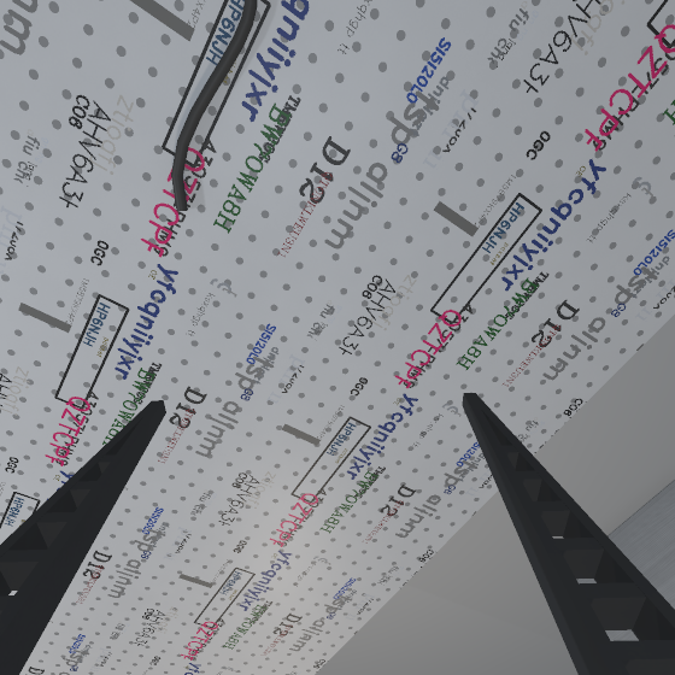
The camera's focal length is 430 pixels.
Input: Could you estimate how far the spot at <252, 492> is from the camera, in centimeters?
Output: 30.7 cm
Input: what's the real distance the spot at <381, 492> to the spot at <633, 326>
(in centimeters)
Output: 19.8 cm
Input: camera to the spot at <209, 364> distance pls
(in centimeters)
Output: 26.1 cm
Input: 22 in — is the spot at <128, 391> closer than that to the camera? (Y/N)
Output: Y
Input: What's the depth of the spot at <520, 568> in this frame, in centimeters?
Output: 156.3 cm
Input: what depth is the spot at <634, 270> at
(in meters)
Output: 0.252 m
